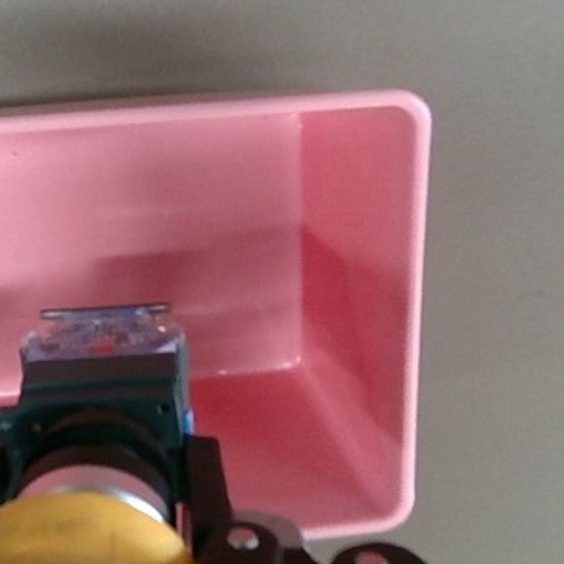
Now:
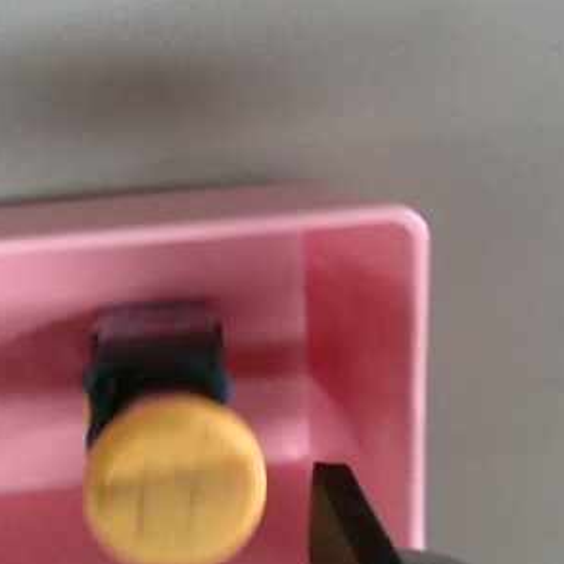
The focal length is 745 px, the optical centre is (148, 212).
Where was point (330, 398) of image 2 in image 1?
[325, 303]
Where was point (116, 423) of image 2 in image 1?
moved
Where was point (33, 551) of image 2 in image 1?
hidden
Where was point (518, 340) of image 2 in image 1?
[513, 252]
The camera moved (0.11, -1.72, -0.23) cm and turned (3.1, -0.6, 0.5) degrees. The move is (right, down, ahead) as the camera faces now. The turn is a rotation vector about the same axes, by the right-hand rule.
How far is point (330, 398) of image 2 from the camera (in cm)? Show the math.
Same point in image 1: (325, 303)
Lens distortion: small
Corrected for the turn = (325, 303) rotated by (-3.1, 0.6, -0.5) degrees = (336, 343)
Disparity in y = 343 − 398 = -55 px
Pixels from centre = 343 − 212 = 131 px
Depth = (focal length × move down − pixels from centre × move ahead) ÷ disparity = (745 × (-1.72) − 131 × (-0.23)) ÷ (-55) = (-1281.4 − (-30.13)) ÷ (-55) = -1251.27 ÷ (-55) = 22.8 cm
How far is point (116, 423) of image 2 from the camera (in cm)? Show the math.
Same point in image 1: it moved, so can't triangulate
Depth by eye ≈ 16.0 cm
